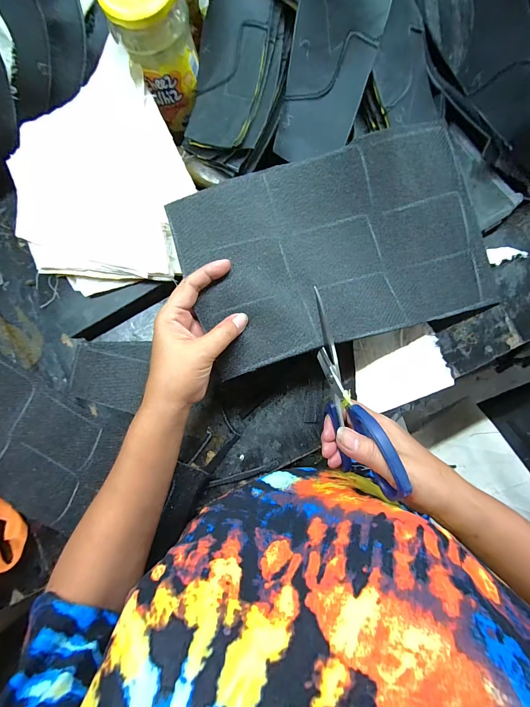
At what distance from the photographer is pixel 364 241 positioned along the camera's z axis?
32.9cm

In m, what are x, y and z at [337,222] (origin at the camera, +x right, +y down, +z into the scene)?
(0.077, -0.140, 0.325)

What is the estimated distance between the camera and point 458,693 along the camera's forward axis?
0.463 feet

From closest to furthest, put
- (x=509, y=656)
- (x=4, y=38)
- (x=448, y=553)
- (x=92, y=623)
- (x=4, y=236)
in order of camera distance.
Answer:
1. (x=509, y=656)
2. (x=448, y=553)
3. (x=92, y=623)
4. (x=4, y=38)
5. (x=4, y=236)

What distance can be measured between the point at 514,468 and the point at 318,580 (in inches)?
19.27

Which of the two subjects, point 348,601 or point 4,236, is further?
point 4,236

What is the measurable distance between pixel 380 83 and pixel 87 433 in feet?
1.612

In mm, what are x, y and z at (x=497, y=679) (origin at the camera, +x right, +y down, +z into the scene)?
(109, 152, 141)

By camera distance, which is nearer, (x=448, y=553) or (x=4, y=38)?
(x=448, y=553)

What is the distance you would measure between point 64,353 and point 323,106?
1.346 feet

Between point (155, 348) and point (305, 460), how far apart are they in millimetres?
236

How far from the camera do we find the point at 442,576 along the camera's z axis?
0.602 ft

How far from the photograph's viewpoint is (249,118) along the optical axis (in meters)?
0.309

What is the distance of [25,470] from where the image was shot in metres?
0.372

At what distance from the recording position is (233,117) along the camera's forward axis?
1.029ft

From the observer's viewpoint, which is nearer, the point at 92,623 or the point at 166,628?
the point at 166,628

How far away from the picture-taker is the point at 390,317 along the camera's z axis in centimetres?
31.5

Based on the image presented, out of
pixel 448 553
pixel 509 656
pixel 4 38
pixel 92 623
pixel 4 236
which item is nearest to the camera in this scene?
pixel 509 656

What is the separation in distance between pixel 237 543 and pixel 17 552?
300 mm

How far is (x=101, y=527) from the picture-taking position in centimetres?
26.6

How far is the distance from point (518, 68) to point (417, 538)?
433mm

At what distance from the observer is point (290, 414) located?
0.356m

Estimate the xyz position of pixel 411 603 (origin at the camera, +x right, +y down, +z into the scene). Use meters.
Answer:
(0.084, 0.144, 0.174)
